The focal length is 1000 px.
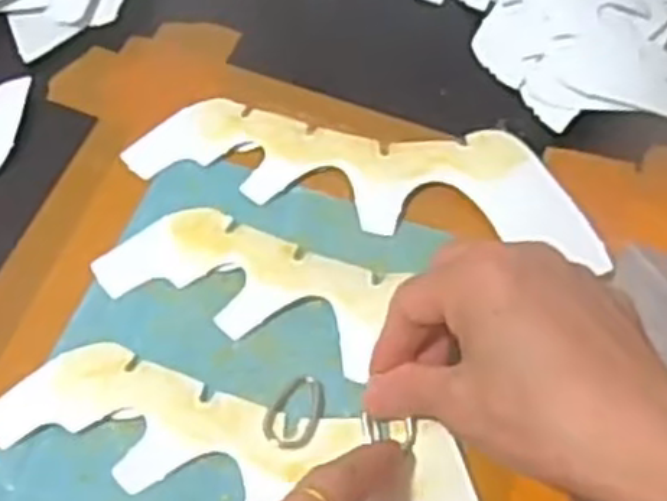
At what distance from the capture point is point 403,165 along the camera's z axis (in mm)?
468

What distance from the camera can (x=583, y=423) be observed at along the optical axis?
1.018 feet

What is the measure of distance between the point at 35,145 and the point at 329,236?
15.1cm

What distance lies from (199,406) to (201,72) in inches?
7.46

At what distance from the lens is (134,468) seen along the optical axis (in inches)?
14.96

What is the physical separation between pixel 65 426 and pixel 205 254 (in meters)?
0.10

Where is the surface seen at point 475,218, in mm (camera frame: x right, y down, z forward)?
(63, -14, 452)

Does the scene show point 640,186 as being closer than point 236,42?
Yes

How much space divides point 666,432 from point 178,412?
0.18 meters

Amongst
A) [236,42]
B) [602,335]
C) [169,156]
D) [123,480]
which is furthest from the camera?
[236,42]

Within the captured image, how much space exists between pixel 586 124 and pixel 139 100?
0.713 ft

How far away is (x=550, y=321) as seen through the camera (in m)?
0.33

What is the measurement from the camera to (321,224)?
0.45 meters

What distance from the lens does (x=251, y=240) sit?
44.1 cm

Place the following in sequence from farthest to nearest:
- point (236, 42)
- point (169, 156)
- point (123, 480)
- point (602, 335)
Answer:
point (236, 42)
point (169, 156)
point (123, 480)
point (602, 335)

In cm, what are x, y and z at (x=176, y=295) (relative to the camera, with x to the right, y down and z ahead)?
(-6.7, 1.9, 42.7)

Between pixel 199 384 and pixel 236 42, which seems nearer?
pixel 199 384

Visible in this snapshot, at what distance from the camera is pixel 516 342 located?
32.7 centimetres

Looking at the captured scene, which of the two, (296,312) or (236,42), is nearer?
(296,312)

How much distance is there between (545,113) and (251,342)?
7.38 inches

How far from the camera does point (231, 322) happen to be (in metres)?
0.42

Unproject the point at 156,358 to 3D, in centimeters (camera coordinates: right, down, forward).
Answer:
(-7.3, 4.5, 41.0)

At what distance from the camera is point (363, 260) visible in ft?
1.47
